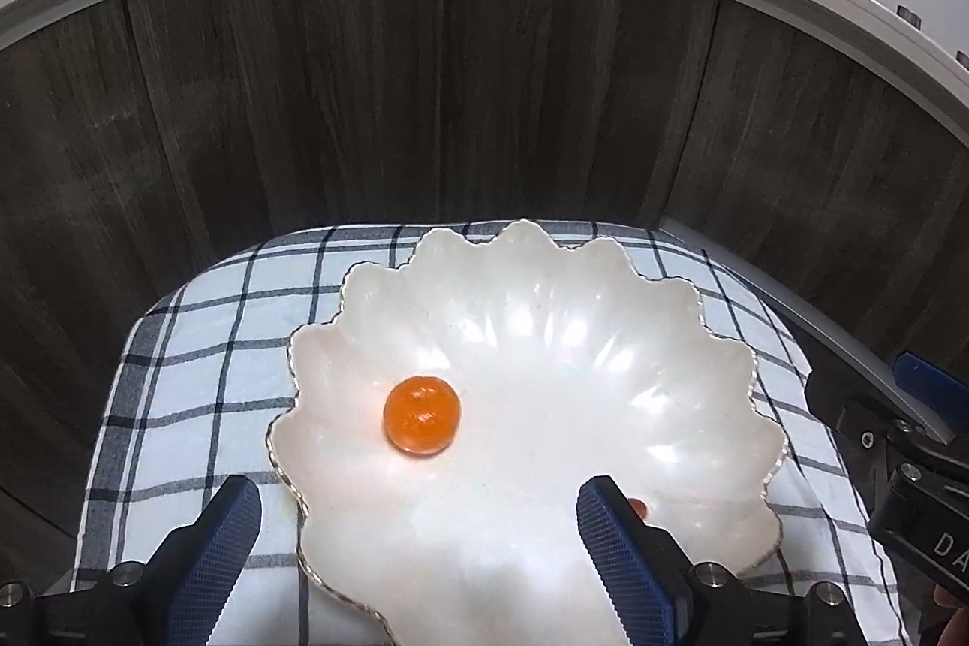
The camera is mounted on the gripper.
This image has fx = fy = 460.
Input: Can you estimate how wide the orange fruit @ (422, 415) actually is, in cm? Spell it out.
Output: Four centimetres
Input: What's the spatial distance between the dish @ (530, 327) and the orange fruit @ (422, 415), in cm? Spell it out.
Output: Eleven centimetres
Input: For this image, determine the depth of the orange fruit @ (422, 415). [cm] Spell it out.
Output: Twenty-five centimetres
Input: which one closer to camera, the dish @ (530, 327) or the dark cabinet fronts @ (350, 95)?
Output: The dish
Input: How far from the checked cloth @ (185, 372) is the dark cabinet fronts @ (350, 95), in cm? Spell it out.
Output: Forty-three centimetres
